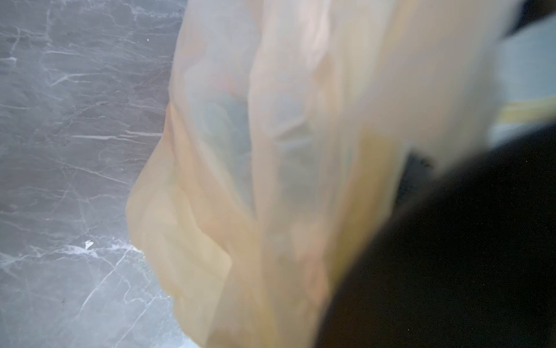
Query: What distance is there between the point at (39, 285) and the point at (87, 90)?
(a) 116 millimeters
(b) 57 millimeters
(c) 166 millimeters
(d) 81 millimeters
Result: c
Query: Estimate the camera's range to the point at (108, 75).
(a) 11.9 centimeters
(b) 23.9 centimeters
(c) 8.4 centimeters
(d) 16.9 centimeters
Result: d
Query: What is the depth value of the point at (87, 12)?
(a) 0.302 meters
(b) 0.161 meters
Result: b
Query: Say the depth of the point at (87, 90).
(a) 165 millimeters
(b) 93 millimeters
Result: a
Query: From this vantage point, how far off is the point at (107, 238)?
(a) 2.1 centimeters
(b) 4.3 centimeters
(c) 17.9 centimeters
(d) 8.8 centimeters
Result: c
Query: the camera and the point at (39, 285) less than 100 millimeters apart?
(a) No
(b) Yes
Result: a
